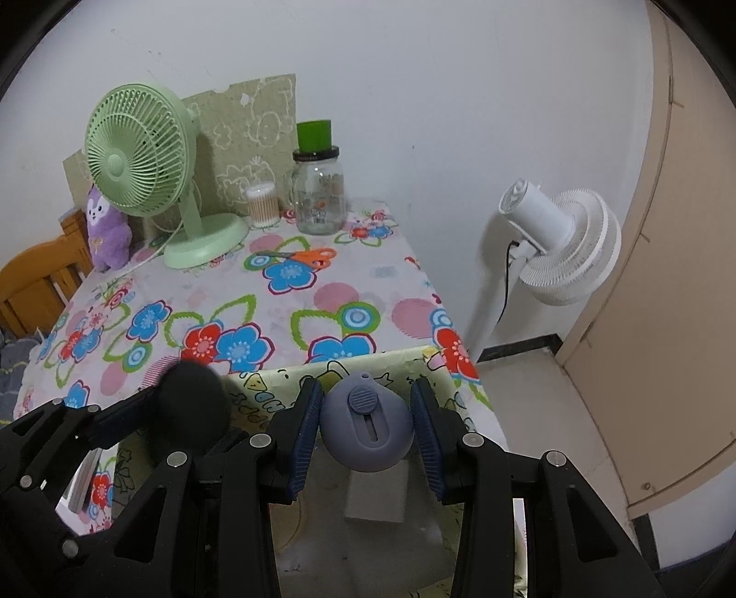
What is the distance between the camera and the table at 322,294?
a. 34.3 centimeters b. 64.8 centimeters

a.

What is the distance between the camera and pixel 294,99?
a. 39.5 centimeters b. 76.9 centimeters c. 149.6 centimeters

a.

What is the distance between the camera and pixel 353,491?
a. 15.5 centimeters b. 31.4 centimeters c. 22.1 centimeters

a.

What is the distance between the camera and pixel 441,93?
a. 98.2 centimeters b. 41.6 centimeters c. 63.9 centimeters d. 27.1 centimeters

b.

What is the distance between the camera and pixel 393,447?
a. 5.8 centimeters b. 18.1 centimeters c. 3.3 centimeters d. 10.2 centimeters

d.

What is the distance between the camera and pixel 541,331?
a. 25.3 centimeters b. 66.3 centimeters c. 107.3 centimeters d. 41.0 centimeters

c.

